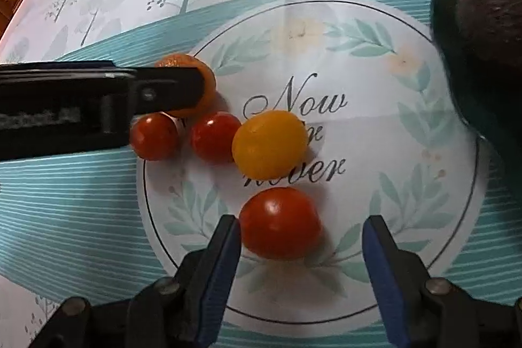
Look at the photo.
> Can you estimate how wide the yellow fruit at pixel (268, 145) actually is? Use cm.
Best guess: 3.4 cm.
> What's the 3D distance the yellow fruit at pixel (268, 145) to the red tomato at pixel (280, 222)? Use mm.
35 mm or so.
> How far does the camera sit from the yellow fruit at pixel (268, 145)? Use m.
Looks like 0.144 m.
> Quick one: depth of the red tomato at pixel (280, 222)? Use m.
The camera is 0.131 m from the red tomato at pixel (280, 222).
